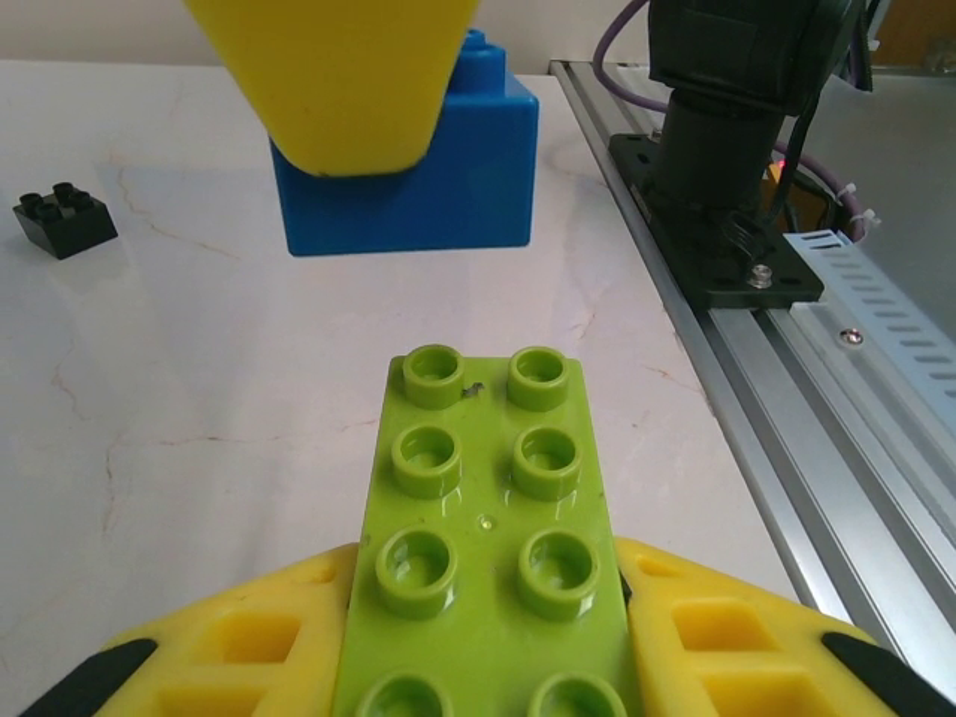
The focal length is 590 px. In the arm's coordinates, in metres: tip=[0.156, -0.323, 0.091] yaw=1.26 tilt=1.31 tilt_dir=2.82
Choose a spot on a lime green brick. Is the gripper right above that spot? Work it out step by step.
Lime green brick: pixel (481, 493)
Spot straight below the gripper: (488, 576)
Error right in the image ≈ -0.001 m
Error up in the image ≈ -0.003 m
Image right, in the arm's axes = (cos(yaw), sin(yaw)) = (cos(1.26), sin(1.26)) = (0.306, 0.952)
Image up, in the arm's axes = (-sin(yaw), cos(yaw)) = (-0.952, 0.306)
Move = error right × image right + error up × image up = -0.001 × (0.306, 0.952) + (-0.003) × (-0.952, 0.306) = (0.003, -0.002) m
Target = tip + move = (0.156, -0.323) + (0.003, -0.002) = (0.159, -0.325) m
Distance to move = √(0.003² + (-0.002)²) = 0.004 m
Lined up (within 0.02 m)? 0.004 < 0.02, so yes
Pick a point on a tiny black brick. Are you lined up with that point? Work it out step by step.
Tiny black brick: pixel (63, 220)
Spot straight below the gripper: (488, 576)
Error right in the image ≈ -0.206 m
Error up in the image ≈ 0.214 m
Image right, in the arm's axes = (cos(yaw), sin(yaw)) = (cos(1.26), sin(1.26)) = (0.306, 0.952)
Image up, in the arm's axes = (-sin(yaw), cos(yaw)) = (-0.952, 0.306)
Move = error right × image right + error up × image up = -0.206 × (0.306, 0.952) + 0.214 × (-0.952, 0.306) = (-0.267, -0.131) m
Target = tip + move = (0.156, -0.323) + (-0.267, -0.131) = (-0.111, -0.454) m
Distance to move = √((-0.267)² + (-0.131)²) = 0.297 m
Lined up (within 0.02 m)? 0.297 ≥ 0.02, so no
